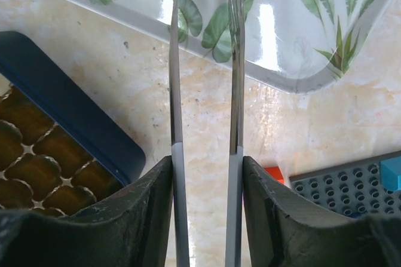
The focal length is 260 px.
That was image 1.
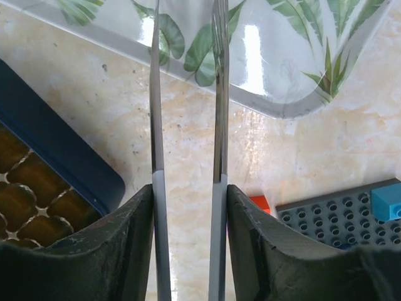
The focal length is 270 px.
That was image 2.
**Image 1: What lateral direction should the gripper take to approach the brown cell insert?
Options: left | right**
left

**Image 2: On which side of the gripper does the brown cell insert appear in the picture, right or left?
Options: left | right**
left

